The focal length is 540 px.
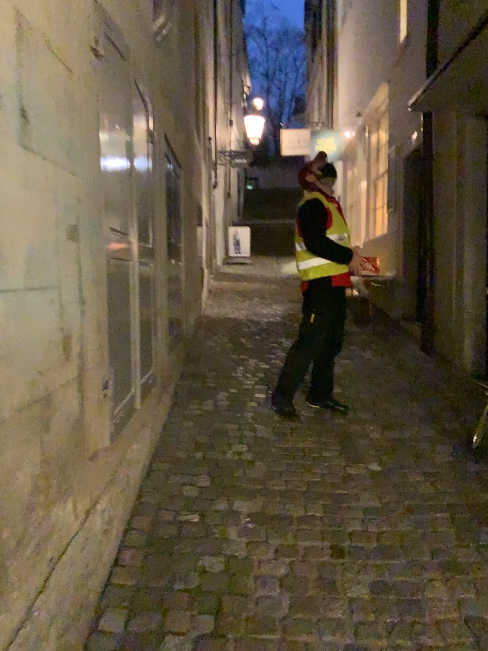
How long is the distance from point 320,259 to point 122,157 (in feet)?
5.26

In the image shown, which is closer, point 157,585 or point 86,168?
point 86,168

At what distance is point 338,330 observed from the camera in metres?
3.62

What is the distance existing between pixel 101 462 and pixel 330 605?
92 cm

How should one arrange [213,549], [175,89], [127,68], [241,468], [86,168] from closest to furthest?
[86,168] → [213,549] → [127,68] → [241,468] → [175,89]

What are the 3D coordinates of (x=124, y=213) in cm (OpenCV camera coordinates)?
(-50, -45, 229)

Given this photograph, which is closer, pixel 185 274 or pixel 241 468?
pixel 241 468

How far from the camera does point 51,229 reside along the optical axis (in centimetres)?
140

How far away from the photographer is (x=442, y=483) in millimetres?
2650

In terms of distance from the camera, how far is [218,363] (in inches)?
185

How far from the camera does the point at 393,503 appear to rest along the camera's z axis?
2475mm

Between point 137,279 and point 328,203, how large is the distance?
5.07 feet

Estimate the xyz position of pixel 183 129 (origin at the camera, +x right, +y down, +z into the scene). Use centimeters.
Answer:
(-48, -149, 427)

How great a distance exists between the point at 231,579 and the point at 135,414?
0.87 meters

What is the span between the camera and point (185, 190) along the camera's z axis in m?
4.43

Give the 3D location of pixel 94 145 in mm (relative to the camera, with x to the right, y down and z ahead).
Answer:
(-499, -580, 1804)

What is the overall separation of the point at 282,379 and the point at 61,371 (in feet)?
7.55

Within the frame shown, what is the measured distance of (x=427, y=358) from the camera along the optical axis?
4.89 m

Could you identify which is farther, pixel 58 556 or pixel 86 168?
pixel 86 168

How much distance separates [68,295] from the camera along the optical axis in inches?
61.1

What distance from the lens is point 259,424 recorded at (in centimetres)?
340

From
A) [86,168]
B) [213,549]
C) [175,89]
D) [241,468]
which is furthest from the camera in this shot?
[175,89]

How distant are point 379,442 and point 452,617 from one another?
1414 millimetres
